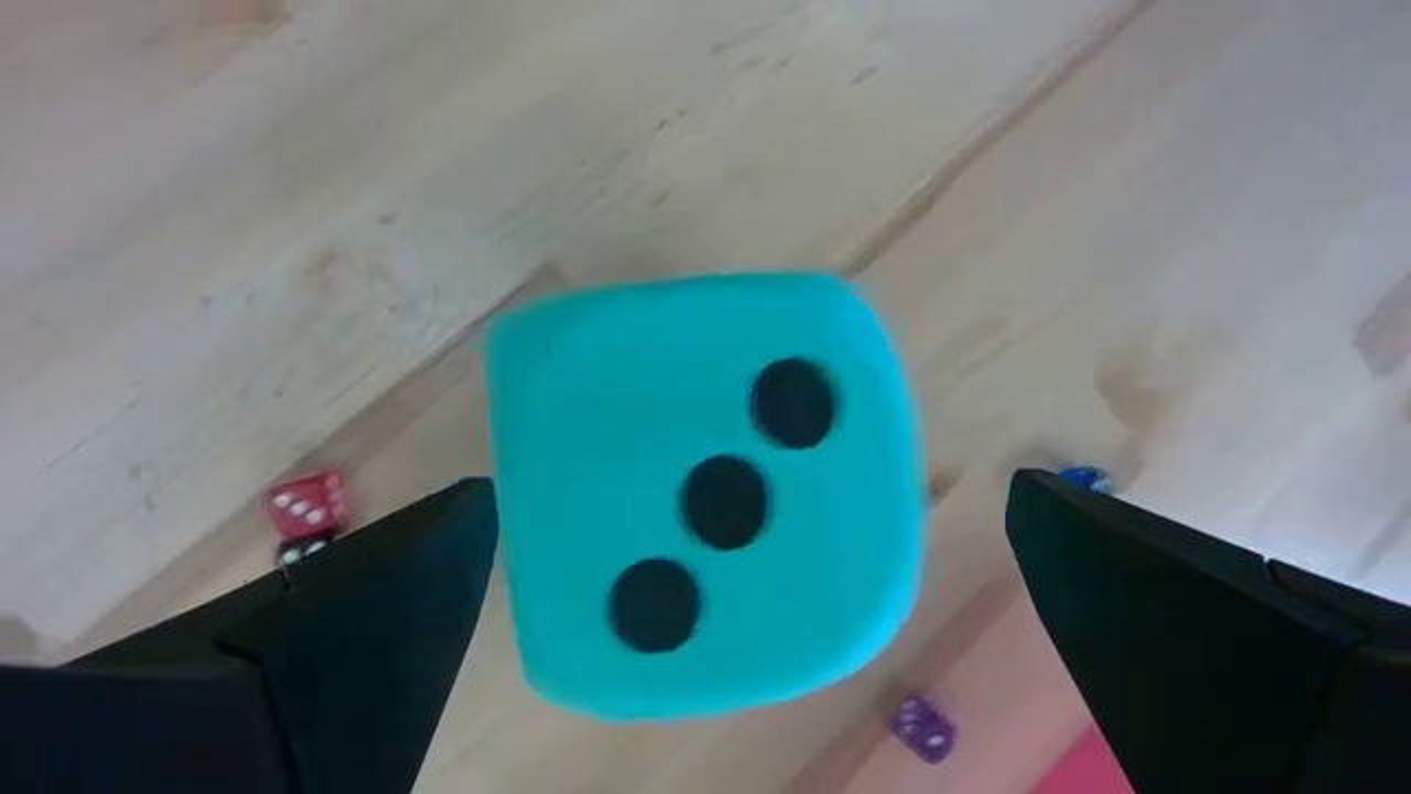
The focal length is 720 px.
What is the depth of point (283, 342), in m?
0.183
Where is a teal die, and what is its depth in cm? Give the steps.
Pixel: (702, 415)
Endpoints: (687, 281), (735, 709)
Size in pixels = sqrt((735 - 687)^2 + (709 - 281)^2) = 431 px
True size: about 7.6 cm
Distance = focal length * true size / size in pixels = 720 * 7.6 / 431 = 12.7 cm
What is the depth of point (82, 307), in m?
0.172
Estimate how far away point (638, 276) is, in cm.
20.2
